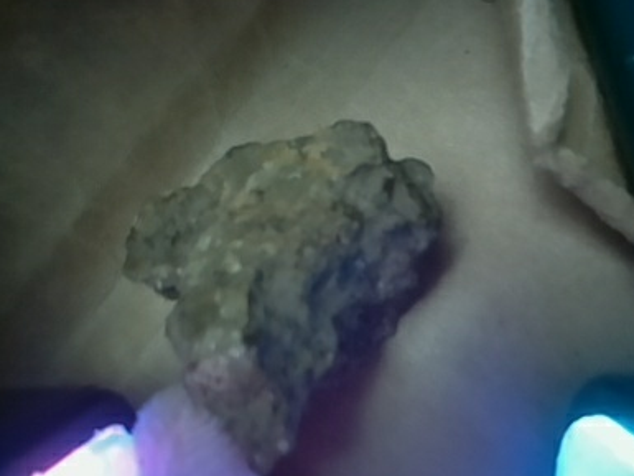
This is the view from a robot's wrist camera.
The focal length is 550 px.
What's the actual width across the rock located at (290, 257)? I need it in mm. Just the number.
30
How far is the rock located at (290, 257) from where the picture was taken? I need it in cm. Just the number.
5.5
